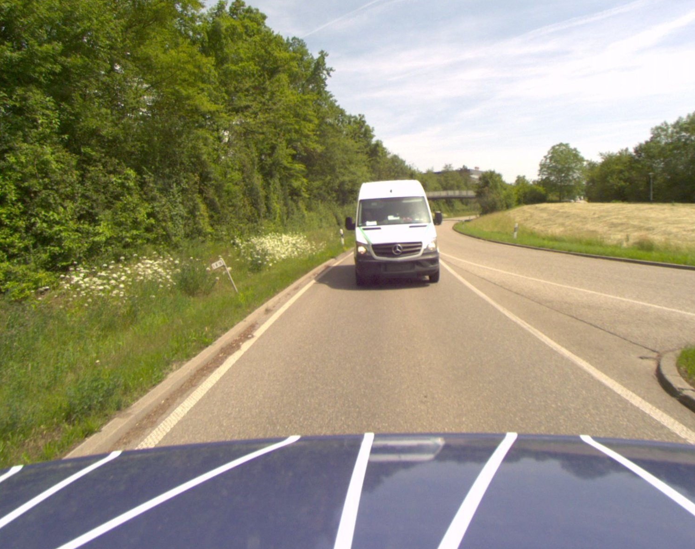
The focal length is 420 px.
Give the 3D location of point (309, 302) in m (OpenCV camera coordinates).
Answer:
(-0.75, 0.54, 8.91)

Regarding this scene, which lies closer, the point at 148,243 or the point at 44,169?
the point at 44,169

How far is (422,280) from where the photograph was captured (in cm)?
1103

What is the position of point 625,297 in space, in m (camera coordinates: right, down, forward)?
(5.45, 0.43, 8.03)

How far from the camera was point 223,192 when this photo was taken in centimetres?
1711

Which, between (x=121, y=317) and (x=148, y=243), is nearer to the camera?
(x=121, y=317)

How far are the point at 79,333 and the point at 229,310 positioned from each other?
220 centimetres

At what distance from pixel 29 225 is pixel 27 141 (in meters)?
1.72

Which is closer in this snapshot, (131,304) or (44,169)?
(131,304)

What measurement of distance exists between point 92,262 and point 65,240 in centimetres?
110

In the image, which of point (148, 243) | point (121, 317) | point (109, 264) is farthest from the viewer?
point (148, 243)

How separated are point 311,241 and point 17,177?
17.0 metres

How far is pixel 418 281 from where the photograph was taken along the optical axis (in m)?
10.8

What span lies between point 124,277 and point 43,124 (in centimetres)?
381

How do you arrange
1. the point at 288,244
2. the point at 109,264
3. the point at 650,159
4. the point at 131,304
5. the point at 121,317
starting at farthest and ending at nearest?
1. the point at 650,159
2. the point at 288,244
3. the point at 109,264
4. the point at 131,304
5. the point at 121,317

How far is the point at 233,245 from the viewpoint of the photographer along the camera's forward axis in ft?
51.8

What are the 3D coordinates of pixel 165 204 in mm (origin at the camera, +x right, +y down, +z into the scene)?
(-5728, -2271, 13572)

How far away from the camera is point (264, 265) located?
13943 mm

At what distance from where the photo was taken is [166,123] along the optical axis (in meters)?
13.4

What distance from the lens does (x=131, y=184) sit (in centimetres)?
1200

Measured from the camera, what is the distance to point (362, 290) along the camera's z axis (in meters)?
9.98

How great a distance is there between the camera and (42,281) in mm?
8629

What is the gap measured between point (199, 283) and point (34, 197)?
3.80 m
